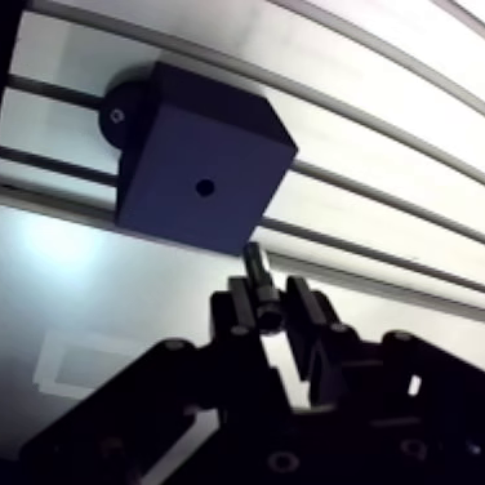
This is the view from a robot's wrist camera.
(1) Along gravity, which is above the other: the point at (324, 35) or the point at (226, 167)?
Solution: The point at (226, 167).
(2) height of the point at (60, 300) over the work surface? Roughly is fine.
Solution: 0 inches.
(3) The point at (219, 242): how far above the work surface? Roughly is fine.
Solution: 3 inches.
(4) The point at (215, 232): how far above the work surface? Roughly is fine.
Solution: 3 inches.
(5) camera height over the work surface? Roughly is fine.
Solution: 11 inches.
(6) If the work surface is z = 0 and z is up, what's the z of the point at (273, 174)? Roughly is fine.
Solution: 3 inches.
